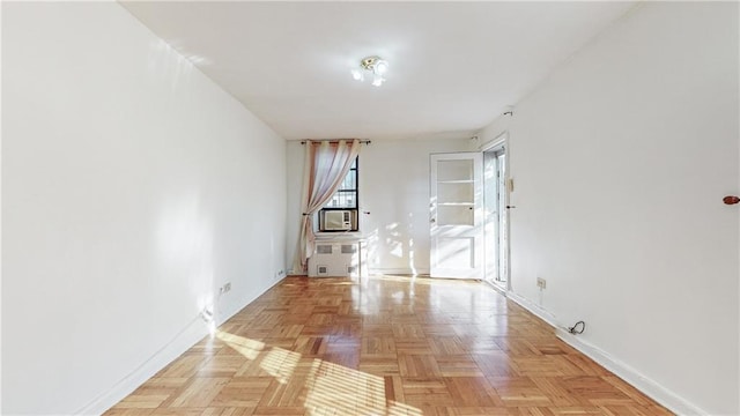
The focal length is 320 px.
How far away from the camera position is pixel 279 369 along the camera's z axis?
2133mm

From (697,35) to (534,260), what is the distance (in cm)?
218

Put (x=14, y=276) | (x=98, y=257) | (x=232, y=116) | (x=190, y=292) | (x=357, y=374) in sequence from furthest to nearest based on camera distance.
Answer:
(x=232, y=116) > (x=190, y=292) > (x=357, y=374) > (x=98, y=257) > (x=14, y=276)

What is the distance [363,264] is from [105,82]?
4.08 metres

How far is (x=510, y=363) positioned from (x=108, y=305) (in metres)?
2.46

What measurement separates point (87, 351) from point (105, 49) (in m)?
1.58

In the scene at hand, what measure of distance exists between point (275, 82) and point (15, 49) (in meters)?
1.80

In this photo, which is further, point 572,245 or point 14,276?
point 572,245

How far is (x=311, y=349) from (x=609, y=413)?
72.0 inches

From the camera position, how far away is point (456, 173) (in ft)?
16.7

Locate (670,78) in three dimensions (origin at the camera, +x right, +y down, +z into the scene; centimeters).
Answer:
(157, -68, 170)

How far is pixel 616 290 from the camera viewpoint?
207 centimetres

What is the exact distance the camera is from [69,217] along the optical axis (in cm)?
154

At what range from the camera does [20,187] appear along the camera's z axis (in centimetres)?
132

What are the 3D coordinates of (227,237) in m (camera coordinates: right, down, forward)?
(-1.43, 0.29, 3.24)

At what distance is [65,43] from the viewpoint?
152cm

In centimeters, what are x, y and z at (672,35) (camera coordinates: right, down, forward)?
(156, -89, 168)

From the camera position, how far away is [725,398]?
1.43 meters

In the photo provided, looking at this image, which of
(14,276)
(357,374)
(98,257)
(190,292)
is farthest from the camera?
(190,292)

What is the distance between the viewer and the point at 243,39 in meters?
2.20

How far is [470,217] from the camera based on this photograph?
4996 millimetres

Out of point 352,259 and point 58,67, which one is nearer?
point 58,67
